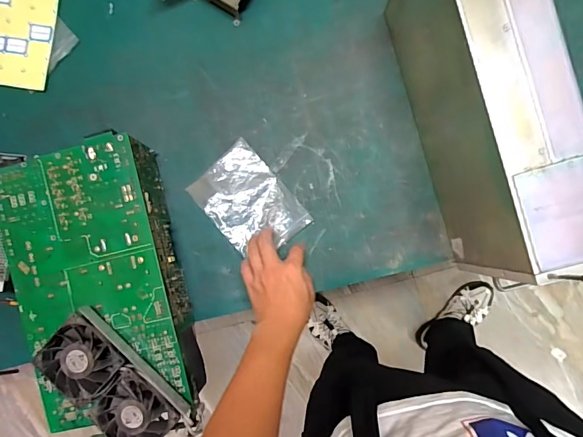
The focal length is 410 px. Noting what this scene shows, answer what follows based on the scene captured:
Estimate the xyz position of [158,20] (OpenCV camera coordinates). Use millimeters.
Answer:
(-216, -313, 656)

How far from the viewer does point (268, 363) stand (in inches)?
18.08

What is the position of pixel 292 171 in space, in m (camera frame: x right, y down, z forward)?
(-0.002, -0.071, 0.643)

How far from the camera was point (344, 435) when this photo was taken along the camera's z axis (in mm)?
455

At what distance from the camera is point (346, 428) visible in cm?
45.8

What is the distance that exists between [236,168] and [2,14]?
47.8 centimetres

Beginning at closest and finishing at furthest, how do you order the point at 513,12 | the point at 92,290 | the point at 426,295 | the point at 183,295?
1. the point at 513,12
2. the point at 92,290
3. the point at 183,295
4. the point at 426,295

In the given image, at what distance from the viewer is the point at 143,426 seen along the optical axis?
1.550ft

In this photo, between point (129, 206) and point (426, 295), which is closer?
point (129, 206)

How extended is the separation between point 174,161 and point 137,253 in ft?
0.595

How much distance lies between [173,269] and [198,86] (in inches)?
11.42

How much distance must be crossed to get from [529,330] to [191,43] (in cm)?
128.6

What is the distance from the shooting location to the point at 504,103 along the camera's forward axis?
1.427 feet

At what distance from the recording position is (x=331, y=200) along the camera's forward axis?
63.9 centimetres

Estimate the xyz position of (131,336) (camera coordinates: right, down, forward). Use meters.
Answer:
(-0.218, 0.161, 0.516)

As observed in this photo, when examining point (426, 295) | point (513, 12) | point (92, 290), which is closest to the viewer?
point (513, 12)

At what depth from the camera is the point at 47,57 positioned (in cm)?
66.2

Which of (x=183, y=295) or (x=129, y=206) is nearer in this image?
(x=129, y=206)

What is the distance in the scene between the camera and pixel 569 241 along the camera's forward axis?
428 mm

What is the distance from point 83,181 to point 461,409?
541mm

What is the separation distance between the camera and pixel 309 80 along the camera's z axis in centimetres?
64.7

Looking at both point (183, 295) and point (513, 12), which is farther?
point (183, 295)

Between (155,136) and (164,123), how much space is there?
0.027m
